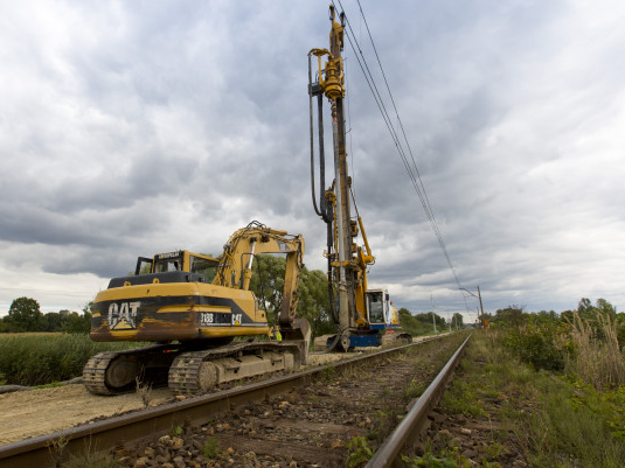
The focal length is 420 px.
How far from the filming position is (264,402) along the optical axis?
5689 millimetres

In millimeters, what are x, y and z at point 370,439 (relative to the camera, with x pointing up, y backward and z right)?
(-1870, -3910, 512)

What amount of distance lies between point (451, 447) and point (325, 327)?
3570 cm

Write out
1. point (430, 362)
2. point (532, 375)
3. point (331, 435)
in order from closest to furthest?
point (331, 435), point (532, 375), point (430, 362)

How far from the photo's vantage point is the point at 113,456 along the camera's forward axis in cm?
331

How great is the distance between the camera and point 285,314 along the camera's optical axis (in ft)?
36.5

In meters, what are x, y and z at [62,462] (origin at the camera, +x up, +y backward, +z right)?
(-1.73, -3.05, -1.89)

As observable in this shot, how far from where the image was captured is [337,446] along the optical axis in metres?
3.86

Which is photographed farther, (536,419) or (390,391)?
(390,391)

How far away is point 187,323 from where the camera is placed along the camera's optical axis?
665 centimetres

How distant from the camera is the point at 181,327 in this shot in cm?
665

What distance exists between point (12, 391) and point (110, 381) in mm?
2968

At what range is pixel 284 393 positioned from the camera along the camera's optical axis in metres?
6.29

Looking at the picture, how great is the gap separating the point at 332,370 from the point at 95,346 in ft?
24.5

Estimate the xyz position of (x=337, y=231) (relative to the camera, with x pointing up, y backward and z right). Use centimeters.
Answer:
(9, -1703, 93)

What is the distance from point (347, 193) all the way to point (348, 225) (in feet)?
4.42

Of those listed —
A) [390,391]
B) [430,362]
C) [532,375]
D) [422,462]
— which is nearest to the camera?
[422,462]

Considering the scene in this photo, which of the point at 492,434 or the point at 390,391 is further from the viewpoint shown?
the point at 390,391

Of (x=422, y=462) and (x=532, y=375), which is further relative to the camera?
(x=532, y=375)

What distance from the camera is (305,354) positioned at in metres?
10.7

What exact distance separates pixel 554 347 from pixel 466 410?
6.82 m

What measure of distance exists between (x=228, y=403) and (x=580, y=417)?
3.89 m

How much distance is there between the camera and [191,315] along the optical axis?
21.9 feet
